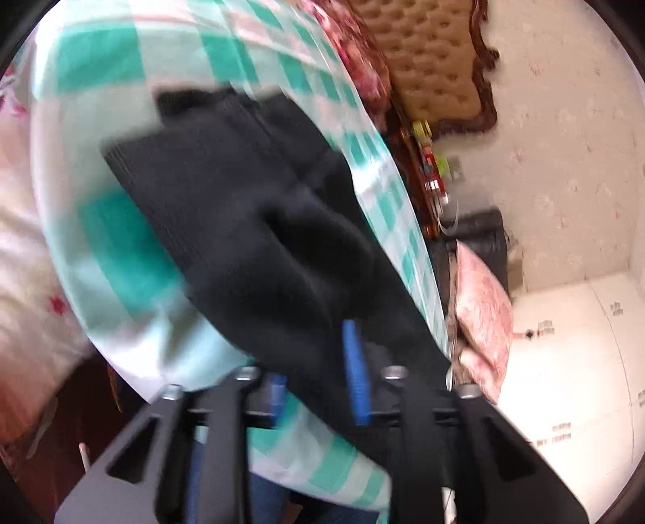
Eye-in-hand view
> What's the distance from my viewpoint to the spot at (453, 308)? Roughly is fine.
92 centimetres
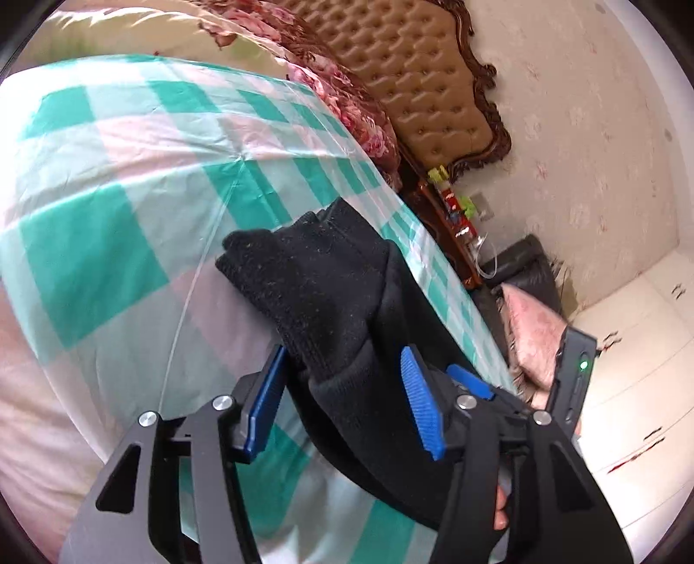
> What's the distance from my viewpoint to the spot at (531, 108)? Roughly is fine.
99 centimetres
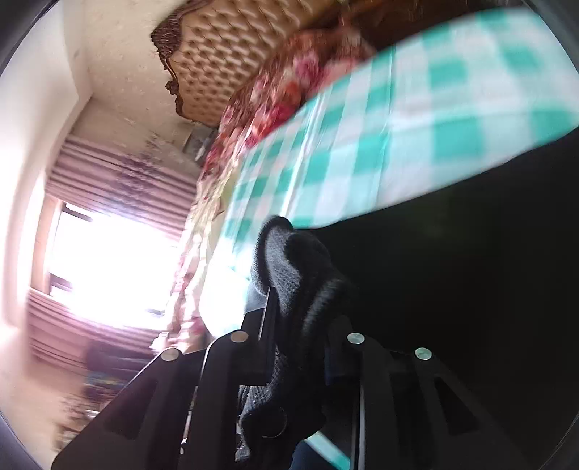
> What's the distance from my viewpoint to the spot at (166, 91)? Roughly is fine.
154 centimetres
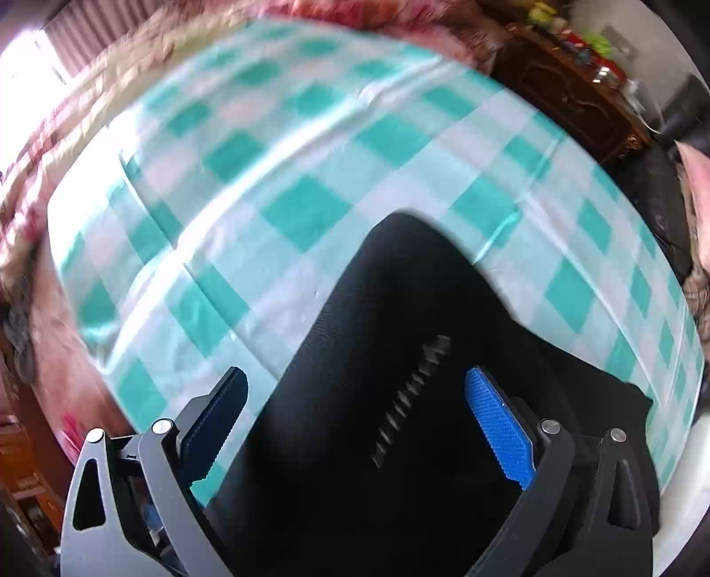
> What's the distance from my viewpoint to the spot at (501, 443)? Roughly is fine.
8 centimetres
